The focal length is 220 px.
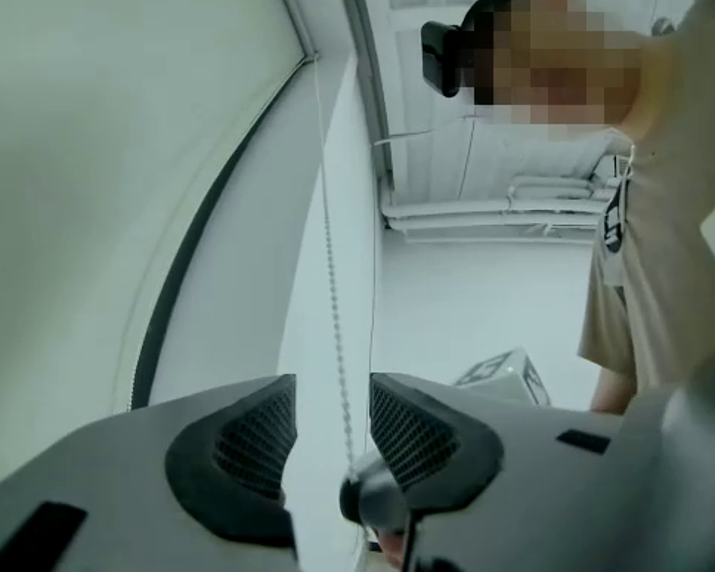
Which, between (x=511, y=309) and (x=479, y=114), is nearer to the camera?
(x=479, y=114)

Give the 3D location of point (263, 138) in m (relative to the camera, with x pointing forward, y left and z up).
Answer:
(0.488, 0.243, 0.391)

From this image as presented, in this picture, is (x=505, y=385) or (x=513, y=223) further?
(x=513, y=223)

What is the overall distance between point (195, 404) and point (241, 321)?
0.770 ft

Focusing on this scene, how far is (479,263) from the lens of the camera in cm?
191.5

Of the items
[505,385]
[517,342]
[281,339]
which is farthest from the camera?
[517,342]

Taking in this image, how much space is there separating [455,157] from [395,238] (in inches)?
35.71

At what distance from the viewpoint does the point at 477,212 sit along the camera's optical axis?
1.645 meters

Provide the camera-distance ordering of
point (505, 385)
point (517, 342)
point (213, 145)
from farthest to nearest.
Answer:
point (517, 342) → point (213, 145) → point (505, 385)

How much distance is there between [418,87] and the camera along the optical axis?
109.7cm

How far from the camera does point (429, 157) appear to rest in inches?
63.34

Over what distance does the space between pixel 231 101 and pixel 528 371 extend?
2.365 ft

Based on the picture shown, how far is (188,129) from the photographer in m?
0.304

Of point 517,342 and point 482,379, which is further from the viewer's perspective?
point 517,342

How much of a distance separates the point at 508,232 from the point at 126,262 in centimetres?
249.6

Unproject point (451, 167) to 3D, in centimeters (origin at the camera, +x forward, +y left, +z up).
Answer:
(168.1, -80.7, 97.5)

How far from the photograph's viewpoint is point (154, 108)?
224 mm

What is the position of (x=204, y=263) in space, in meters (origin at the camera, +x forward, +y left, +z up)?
(0.348, 0.274, 0.036)

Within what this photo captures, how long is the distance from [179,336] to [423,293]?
5.933 ft

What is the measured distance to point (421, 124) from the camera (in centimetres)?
134.9

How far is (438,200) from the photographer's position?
6.751 feet

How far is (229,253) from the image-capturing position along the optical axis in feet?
1.121

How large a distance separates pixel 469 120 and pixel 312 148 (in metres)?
1.503
